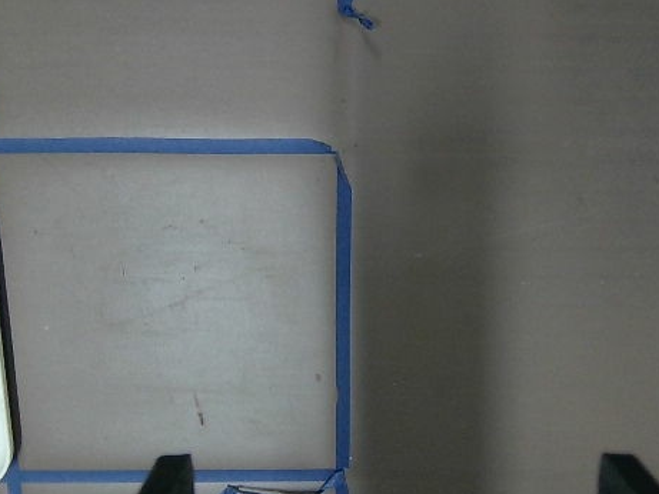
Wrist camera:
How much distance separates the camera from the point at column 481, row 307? 0.463 meters
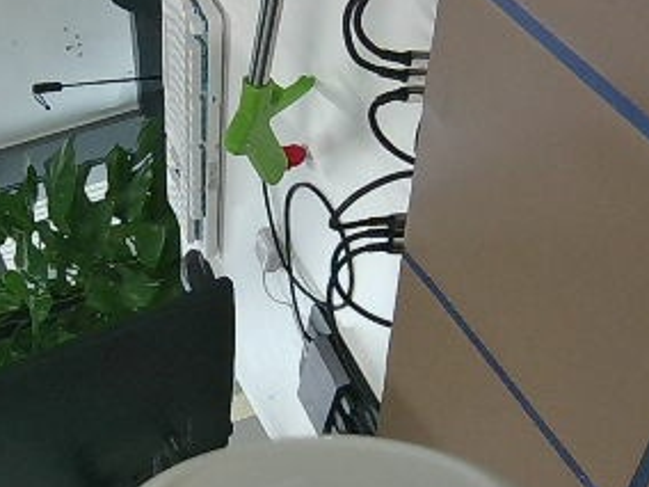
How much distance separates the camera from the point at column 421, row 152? 0.694 meters
